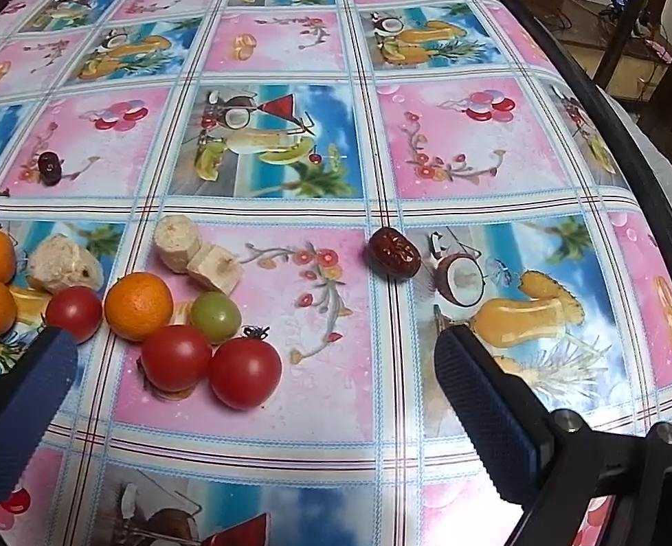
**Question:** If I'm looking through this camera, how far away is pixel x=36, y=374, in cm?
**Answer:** roughly 7.5 centimetres

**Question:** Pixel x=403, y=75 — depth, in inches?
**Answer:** roughly 12.8 inches

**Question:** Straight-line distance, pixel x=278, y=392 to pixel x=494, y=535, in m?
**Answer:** roughly 0.129 metres

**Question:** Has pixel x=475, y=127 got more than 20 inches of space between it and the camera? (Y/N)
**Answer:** N

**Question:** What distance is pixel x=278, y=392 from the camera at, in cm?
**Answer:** roughly 19.5 centimetres

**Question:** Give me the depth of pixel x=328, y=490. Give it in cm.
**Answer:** roughly 17.2 centimetres

